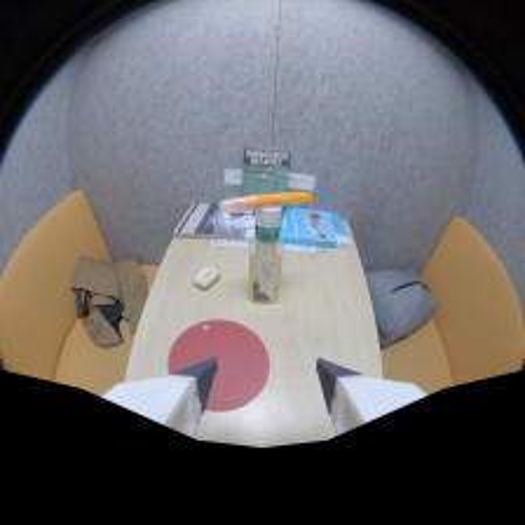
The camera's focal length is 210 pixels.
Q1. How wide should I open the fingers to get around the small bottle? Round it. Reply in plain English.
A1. The small bottle: about 5 centimetres.

